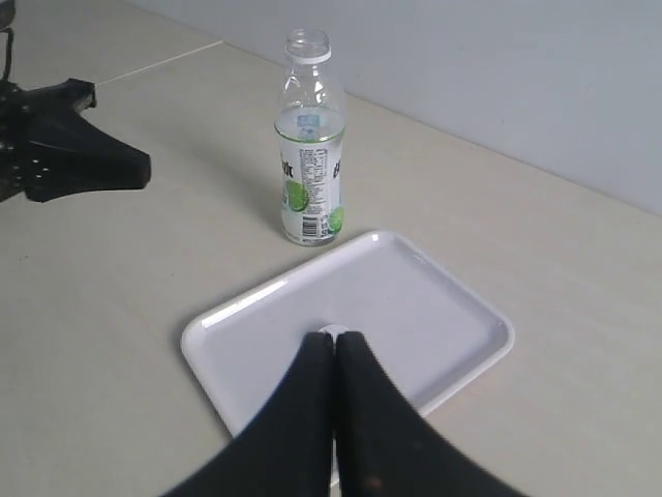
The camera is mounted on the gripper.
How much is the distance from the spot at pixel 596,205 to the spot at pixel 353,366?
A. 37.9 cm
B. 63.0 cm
B

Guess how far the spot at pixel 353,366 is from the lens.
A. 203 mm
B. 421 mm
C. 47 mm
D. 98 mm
D

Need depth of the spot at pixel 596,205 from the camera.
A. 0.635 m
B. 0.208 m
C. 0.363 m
A

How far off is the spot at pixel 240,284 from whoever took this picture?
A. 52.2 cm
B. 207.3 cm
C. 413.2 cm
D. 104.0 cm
A

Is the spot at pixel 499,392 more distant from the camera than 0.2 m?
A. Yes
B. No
A

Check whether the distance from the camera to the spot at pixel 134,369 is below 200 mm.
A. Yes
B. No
B

